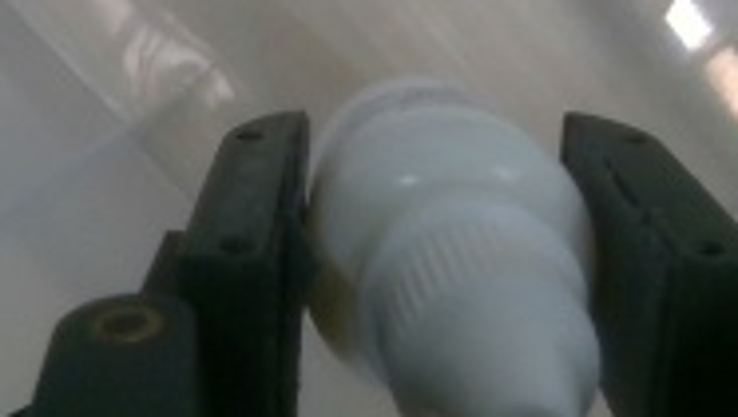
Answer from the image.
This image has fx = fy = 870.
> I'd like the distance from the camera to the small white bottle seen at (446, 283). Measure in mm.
About 74 mm
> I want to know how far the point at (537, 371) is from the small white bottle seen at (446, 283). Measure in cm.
About 1.1 cm
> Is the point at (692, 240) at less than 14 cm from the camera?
Yes
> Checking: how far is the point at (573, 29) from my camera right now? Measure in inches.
About 6.7 in
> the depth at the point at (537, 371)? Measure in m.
About 0.068 m
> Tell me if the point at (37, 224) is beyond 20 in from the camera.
No
